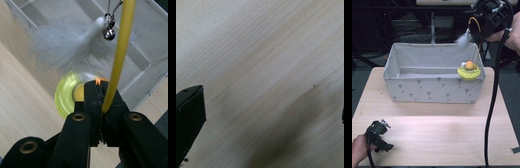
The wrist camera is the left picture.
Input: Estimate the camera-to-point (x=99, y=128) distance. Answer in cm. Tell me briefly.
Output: Close to 8.6 cm.
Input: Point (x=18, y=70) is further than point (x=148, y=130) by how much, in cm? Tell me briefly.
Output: Point (x=18, y=70) is farther by 44.3 cm.
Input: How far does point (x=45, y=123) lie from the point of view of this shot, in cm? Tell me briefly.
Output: Roughly 49.1 cm.
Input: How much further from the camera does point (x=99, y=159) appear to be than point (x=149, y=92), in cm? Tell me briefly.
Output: It's 15.7 cm farther away.
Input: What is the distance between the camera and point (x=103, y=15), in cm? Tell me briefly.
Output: 56.2 cm from the camera.
